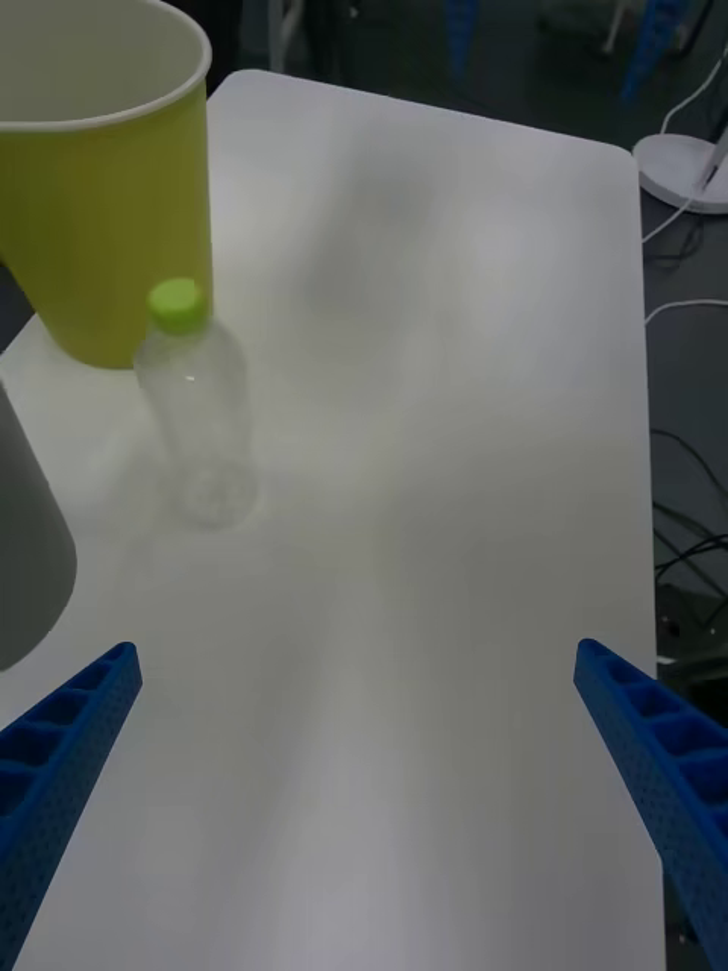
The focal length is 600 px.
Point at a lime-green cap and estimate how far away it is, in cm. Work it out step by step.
Pixel: (181, 305)
Edges: (149, 311), (205, 302)
Size in the image = √((205 − 149)² + (311 − 302)²) = 57 px
True size ≈ 2.9 cm
Distance = focal length × true size / size in the image = 600 × 2.9 / 57 = 30.5 cm
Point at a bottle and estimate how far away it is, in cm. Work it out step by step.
Pixel: (196, 383)
Edges: (157, 415), (247, 387)
Size in the image = √((247 − 157)² + (415 − 387)²) = 94 px
True size ≈ 5.7 cm
Distance = focal length × true size / size in the image = 600 × 5.7 / 94 = 36.4 cm
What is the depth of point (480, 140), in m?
0.829
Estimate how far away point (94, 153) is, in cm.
36.6
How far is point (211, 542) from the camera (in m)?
0.459
